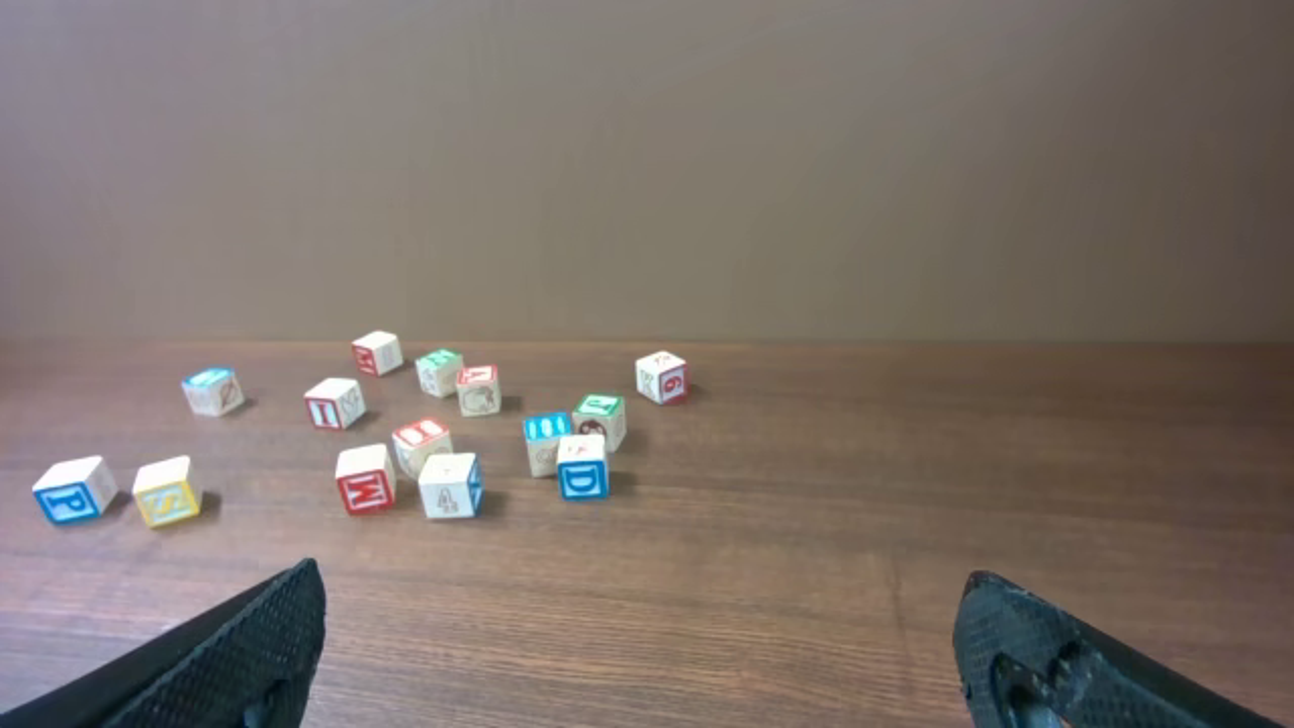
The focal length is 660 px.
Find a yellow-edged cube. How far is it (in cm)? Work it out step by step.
Position in the image: (168, 502)
Edge pixels: (157, 464), (174, 520)
Size in pixels = √((174 - 157)² + (520 - 464)²) = 59 px
Actual size ≈ 3.9 cm
Distance from the camera = focal length · actual size / size in pixels = 660 · 3.9 / 59 = 43.6 cm
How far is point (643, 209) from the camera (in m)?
0.589
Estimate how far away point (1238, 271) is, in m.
0.540
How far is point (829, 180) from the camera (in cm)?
55.5
